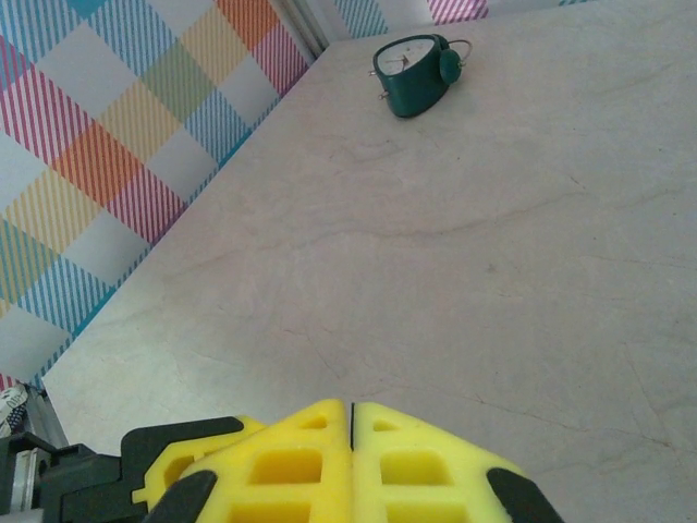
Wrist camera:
**Question:** The spot at x=200, y=486 from the spot at x=272, y=121, distance? I need it in mm. Number only.
**Answer:** 687

**Question:** Please tell me the depth of the spot at x=149, y=217 as seen from the camera. I need it in mm. Number only.
**Answer:** 670

**Question:** Any idea how far the spot at x=428, y=389 is from the spot at x=149, y=217? I need it in mm. Number only.
**Answer:** 543

